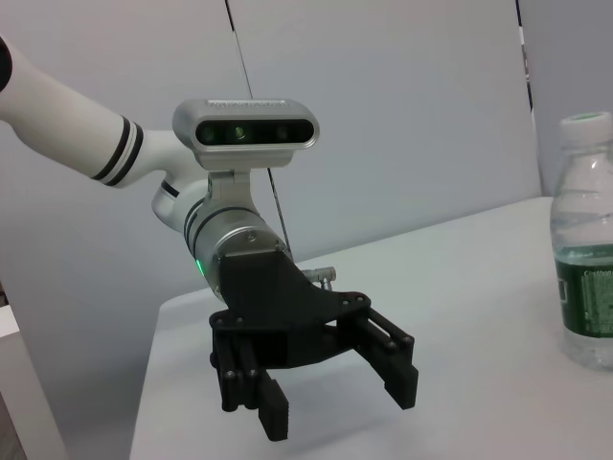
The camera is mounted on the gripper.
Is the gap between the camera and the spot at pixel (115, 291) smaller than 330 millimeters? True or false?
false

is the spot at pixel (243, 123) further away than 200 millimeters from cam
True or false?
true

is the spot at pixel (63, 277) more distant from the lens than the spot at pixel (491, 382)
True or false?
true

